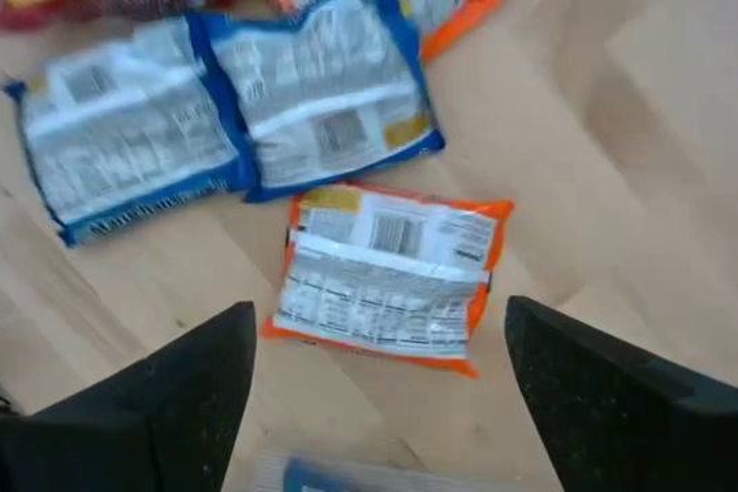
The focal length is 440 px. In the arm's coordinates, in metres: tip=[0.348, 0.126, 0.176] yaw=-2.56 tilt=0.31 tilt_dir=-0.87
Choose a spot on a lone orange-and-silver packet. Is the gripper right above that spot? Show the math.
Lone orange-and-silver packet: pixel (386, 278)
Going straight down, the gripper lands at: (367, 262)
Offset right in the picture ≈ 0.011 m
Offset up in the picture ≈ -0.010 m
Picture right, in the arm's axes = (cos(yaw), sin(yaw)) = (cos(-2.56), sin(-2.56)) = (-0.836, -0.549)
Picture up, in the arm's axes = (-sin(yaw), cos(yaw)) = (0.549, -0.836)
Move = offset right × picture right + offset up × picture up = 0.011 × (-0.836, -0.549) + (-0.010) × (0.549, -0.836) = (-0.015, 0.002) m
Goal = tip + move = (0.348, 0.126) + (-0.015, 0.002) = (0.333, 0.128) m
Length of the move = √((-0.015)² + 0.002²) = 0.015 m
Lined up (within 0.02 m)? 0.015 < 0.02, so yes
